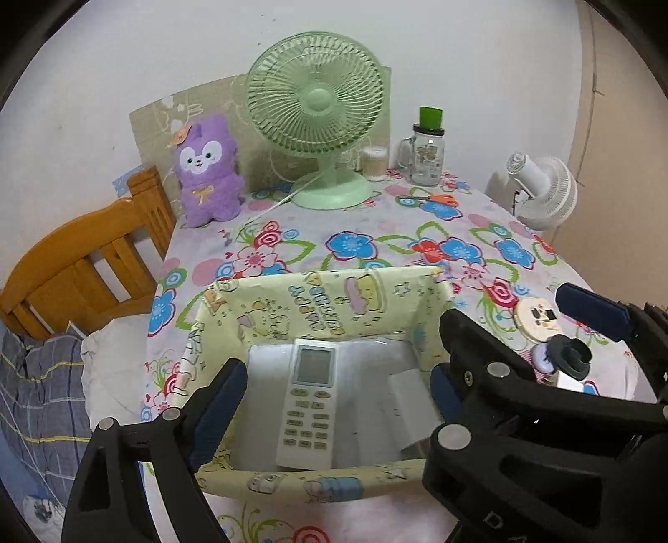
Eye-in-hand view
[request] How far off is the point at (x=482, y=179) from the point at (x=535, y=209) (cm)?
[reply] 22.0 cm
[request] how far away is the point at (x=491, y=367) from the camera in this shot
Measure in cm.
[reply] 5.9 cm
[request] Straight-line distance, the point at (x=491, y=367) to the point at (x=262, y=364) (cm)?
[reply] 22.2 cm
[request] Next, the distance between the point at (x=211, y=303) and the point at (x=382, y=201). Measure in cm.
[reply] 39.5 cm
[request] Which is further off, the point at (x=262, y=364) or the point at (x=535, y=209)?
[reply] the point at (x=535, y=209)
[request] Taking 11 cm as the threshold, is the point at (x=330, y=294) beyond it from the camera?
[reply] yes
